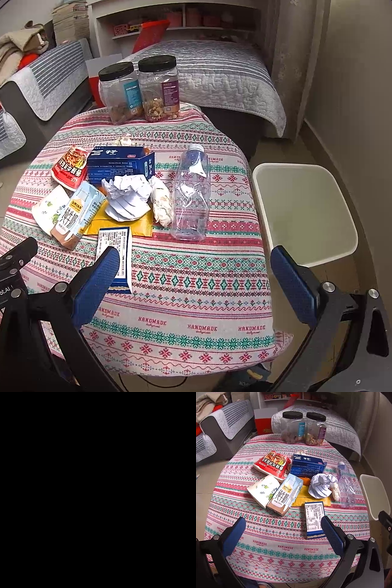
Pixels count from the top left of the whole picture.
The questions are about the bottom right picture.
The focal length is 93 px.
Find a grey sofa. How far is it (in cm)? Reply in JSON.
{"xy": [214, 434], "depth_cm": 48.5}
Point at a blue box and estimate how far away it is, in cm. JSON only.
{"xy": [307, 466], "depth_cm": 27.3}
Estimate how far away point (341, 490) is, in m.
0.262
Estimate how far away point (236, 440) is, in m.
0.731
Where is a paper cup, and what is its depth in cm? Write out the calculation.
Pixel: (263, 489)
Edge pixels: (254, 499), (277, 480)
Size in the image = √((277 − 254)² + (499 − 480)²) = 30 px
Physical size ≈ 8.4 cm
Distance = focal length × physical size / size in the image = 93 × 8.4 / 30 = 26.0 cm
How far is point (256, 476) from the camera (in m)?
0.330
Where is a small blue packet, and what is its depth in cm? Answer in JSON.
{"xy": [314, 518], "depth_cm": 23.3}
